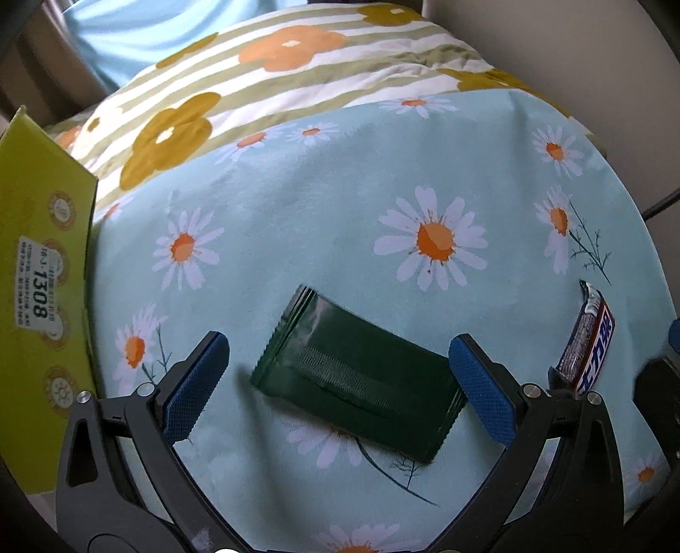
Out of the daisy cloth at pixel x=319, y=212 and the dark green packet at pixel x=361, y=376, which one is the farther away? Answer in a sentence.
The daisy cloth lies farther out.
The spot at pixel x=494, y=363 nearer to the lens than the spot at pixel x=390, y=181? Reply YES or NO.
YES
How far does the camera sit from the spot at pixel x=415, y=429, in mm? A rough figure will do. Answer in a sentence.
That's 96 mm.
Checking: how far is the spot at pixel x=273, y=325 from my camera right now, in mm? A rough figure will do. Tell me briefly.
Looks like 120 mm.
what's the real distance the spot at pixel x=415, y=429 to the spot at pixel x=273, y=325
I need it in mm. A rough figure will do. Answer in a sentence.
The distance is about 83 mm.
